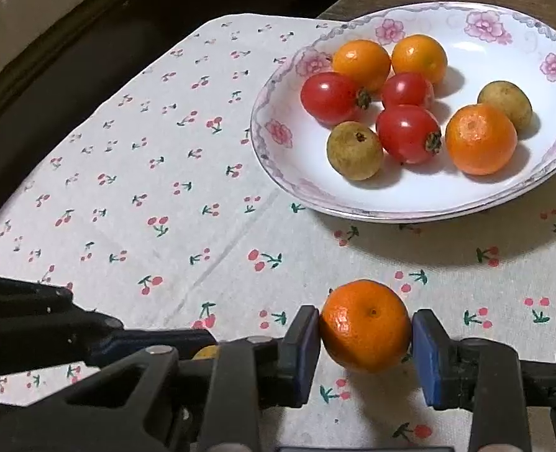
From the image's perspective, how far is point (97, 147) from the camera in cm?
36.2

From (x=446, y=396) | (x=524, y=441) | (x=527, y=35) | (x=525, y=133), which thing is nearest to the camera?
(x=524, y=441)

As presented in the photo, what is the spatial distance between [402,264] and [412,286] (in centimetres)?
1.3

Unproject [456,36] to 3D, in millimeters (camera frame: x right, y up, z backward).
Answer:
(113, 125, -269)

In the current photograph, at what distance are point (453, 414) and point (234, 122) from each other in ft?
0.779

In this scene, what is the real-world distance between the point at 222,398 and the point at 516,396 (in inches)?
1.99

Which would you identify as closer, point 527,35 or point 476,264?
point 476,264

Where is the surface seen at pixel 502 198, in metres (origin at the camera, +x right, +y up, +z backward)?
(0.086, 0.011, -0.163)

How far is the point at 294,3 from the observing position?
0.649 meters

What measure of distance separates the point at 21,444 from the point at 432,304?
16.7 cm

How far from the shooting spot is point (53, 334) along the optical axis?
15.6 centimetres

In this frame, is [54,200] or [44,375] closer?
[44,375]

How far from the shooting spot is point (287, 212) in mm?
249

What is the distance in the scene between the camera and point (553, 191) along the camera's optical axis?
0.194 metres

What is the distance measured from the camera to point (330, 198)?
216 mm

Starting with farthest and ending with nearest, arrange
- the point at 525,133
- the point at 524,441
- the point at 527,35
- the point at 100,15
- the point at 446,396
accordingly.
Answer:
the point at 100,15
the point at 527,35
the point at 525,133
the point at 446,396
the point at 524,441

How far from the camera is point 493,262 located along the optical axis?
0.186 metres

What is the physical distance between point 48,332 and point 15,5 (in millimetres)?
351

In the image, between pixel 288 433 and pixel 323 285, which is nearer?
pixel 288 433

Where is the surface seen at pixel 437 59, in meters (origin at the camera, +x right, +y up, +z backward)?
(0.089, 0.095, -0.241)

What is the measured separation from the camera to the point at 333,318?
0.142 m

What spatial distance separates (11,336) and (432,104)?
24.0 centimetres

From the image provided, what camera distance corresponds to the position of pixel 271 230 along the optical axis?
0.805 feet
